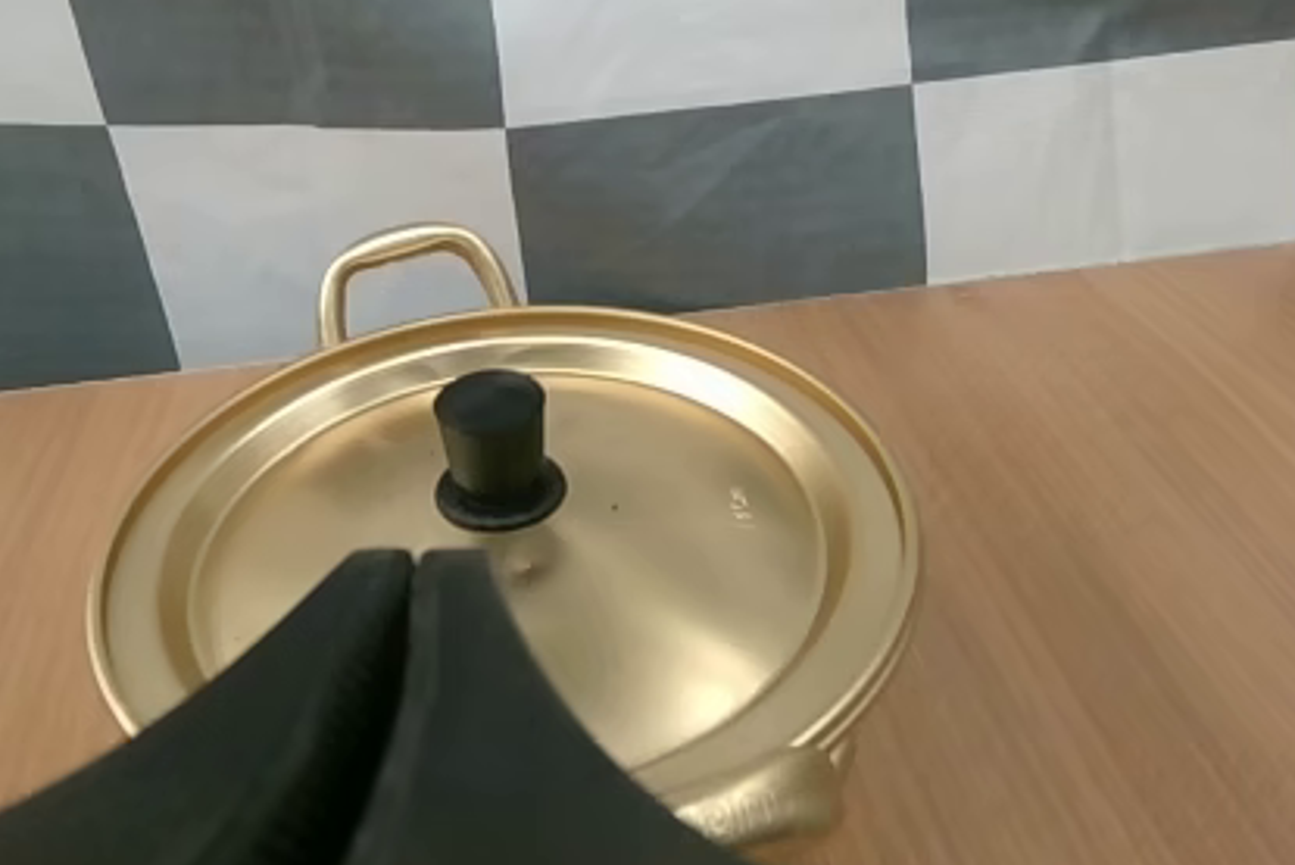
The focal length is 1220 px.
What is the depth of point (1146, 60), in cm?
46.6
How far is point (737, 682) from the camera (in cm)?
21.9
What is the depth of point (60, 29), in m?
0.45
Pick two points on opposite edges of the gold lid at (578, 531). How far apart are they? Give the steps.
Real size ≈ 16.4 cm
Endpoints: (170, 455), (912, 595)
Apparent size = √((912 − 170)² + (595 − 455)²) = 755 px
